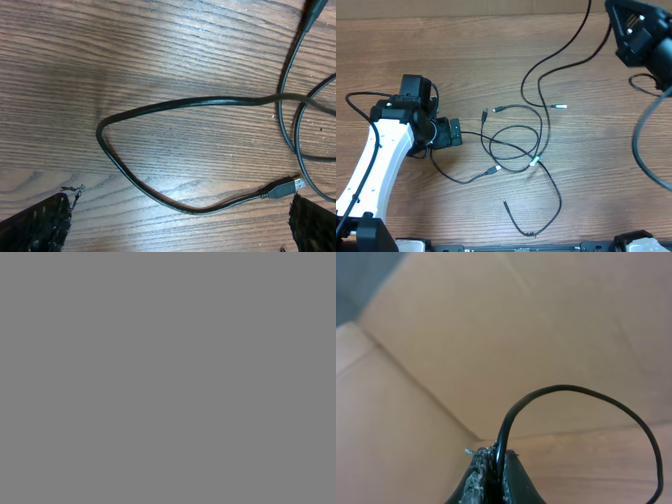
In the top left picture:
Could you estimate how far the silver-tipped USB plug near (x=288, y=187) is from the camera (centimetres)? 22.0 centimetres
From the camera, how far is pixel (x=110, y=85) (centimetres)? 17.9 centimetres
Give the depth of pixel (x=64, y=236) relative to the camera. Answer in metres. 0.095 metres
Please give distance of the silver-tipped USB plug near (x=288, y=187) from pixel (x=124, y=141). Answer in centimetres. 16.6 centimetres
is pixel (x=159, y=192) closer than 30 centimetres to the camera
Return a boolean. True
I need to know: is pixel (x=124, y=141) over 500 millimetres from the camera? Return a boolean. False
